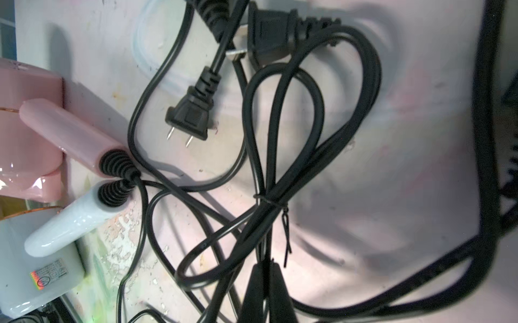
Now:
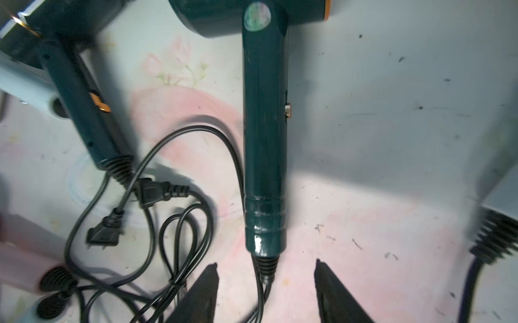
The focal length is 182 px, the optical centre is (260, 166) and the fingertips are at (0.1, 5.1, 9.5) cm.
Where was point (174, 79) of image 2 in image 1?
out of view
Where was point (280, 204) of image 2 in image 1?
out of view
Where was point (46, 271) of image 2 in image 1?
[107, 150]
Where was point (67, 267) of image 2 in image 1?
[130, 154]
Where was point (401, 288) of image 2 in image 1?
out of view
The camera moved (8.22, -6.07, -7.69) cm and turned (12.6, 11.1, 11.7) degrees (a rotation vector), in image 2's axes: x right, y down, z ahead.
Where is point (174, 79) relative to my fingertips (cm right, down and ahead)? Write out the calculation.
Match in image 1: out of view, so can't triangulate
Estimated depth ≈ 18.9 cm
Right of the camera ≈ -9.0 cm
Down from the camera ≈ -8.5 cm
From the fingertips = (right, down, depth) - fingertips = (-9.0, -8.5, 18.9) - (0.1, 5.1, 9.5) = (-9.1, -13.6, 9.4) cm
Between the fingers? no
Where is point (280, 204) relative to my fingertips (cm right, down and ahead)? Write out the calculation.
Match in image 1: out of view, so can't triangulate
Estimated depth ≈ 12.2 cm
Right of the camera ≈ 1.3 cm
Down from the camera ≈ 2.4 cm
From the fingertips = (right, down, depth) - fingertips = (1.3, 2.4, 12.2) - (0.1, 5.1, 9.5) = (1.2, -2.7, 2.7) cm
Between the fingers? no
